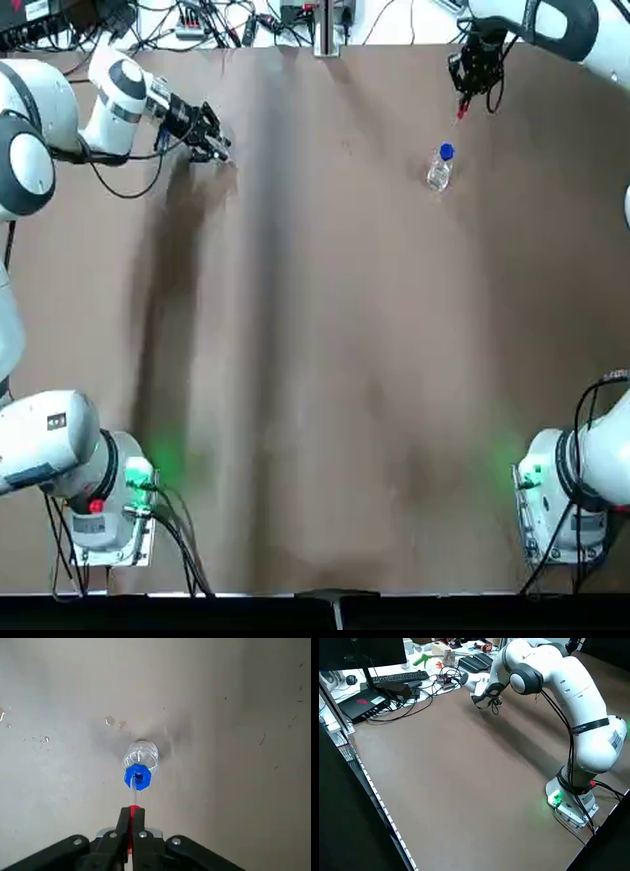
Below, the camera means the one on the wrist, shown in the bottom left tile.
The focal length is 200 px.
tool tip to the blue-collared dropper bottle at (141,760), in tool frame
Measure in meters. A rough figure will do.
right 0.00 m, then up 0.02 m, then forward 0.13 m

